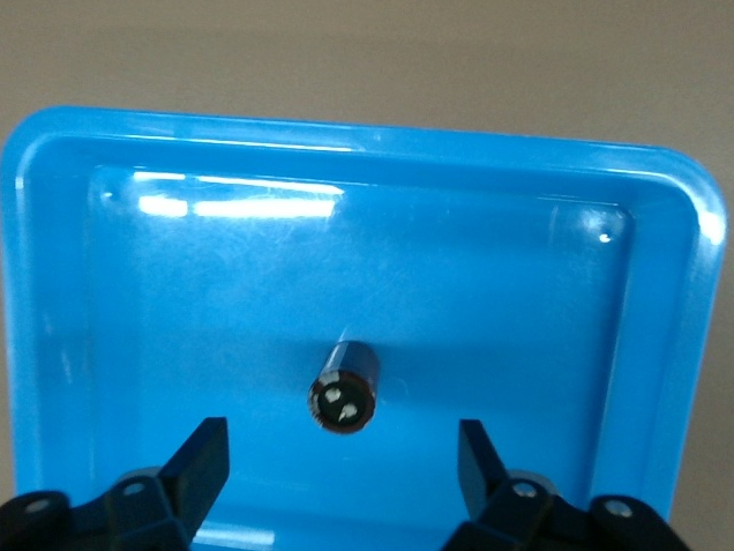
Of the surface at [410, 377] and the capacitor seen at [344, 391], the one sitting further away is the surface at [410, 377].
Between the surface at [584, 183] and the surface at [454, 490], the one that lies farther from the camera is the surface at [454, 490].
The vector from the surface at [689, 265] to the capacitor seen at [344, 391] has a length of one hundred sixty-three millimetres.
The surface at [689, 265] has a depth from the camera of one hundred ninety-six millimetres.
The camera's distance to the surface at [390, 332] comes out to two hundred thirty-seven millimetres.
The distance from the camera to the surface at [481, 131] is two hundred twenty millimetres.
